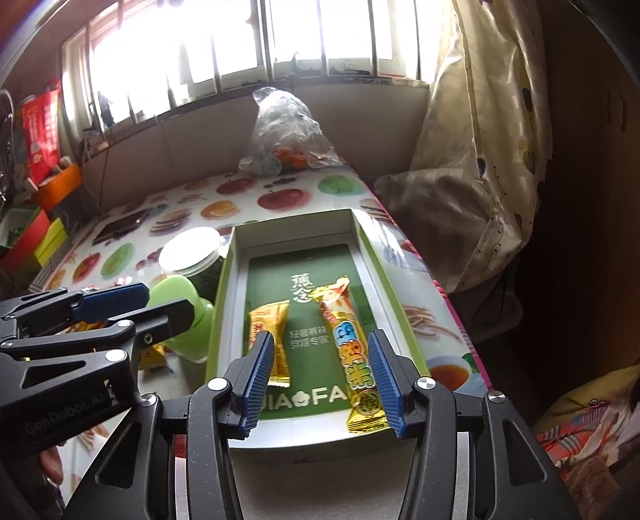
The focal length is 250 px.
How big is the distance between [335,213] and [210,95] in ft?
1.749

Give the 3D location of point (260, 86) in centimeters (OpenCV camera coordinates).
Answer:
(-15.0, -47.8, 48.8)

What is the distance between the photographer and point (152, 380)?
0.178 metres

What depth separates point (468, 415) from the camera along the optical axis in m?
0.062

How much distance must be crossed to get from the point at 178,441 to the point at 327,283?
0.206 metres

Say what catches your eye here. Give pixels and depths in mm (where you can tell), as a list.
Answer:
- green-lidded jar (175, 291): 172 mm
- clear-lidded tub (192, 250)
- open green box (307, 264): 274 mm
- short yellow snack (278, 323): 197 mm
- long orange-yellow snack bar (348, 340): 172 mm

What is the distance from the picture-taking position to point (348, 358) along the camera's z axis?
16.3cm

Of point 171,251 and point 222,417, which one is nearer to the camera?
point 222,417

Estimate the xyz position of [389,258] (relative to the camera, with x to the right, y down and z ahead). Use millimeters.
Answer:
(80, -16, 273)

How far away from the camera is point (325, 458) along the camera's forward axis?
0.128 meters

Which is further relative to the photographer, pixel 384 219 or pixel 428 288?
pixel 384 219

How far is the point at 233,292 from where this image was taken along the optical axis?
0.245 meters

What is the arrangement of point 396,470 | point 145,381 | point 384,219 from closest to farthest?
point 396,470 → point 145,381 → point 384,219

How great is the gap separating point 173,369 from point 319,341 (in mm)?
141

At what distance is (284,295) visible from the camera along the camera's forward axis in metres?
0.243

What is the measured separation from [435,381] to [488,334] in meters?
0.654

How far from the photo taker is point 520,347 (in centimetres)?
57.7

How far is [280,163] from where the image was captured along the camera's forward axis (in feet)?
1.637
